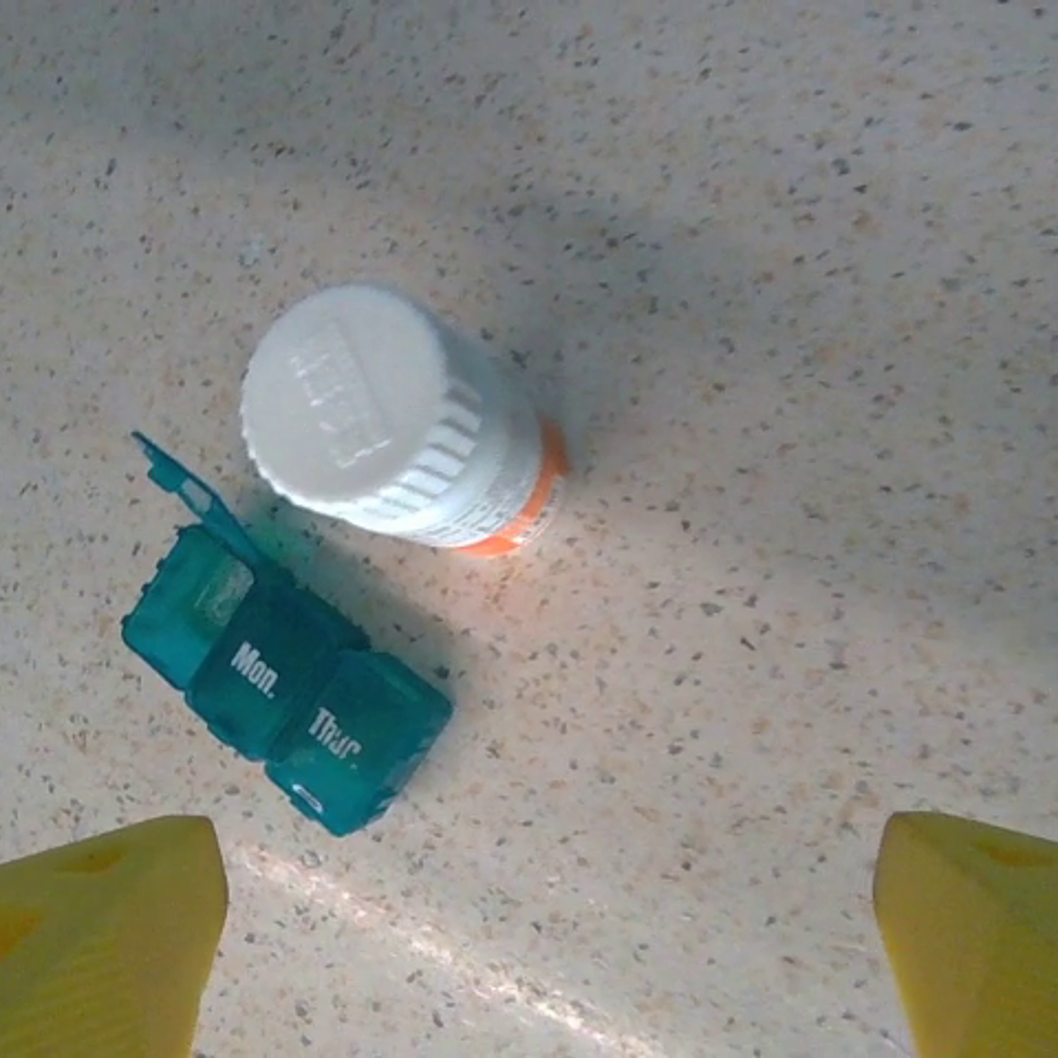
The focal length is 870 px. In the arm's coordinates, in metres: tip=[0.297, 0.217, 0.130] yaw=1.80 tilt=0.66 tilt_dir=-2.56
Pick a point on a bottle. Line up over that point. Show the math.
Bottle: at (382, 419)
Where the gripper would land: (674, 753)
Offset right in the picture ≈ -0.037 m
Offset up in the picture ≈ 0.062 m
Picture right, in the arm's axes = (cos(yaw), sin(yaw)) = (cos(1.80), sin(1.80)) = (-0.227, 0.974)
Picture up, in the arm's axes = (-sin(yaw), cos(yaw)) = (-0.974, -0.227)
Move = offset right × picture right + offset up × picture up = -0.037 × (-0.227, 0.974) + 0.062 × (-0.974, -0.227) = (-0.052, -0.050) m
New position = tip + move = (0.297, 0.217) + (-0.052, -0.050) = (0.245, 0.167) m
Distance to move = √((-0.052)² + (-0.050)²) = 0.072 m
Lined up to begin with (within 0.02 m)? 0.072 ≥ 0.02, so no
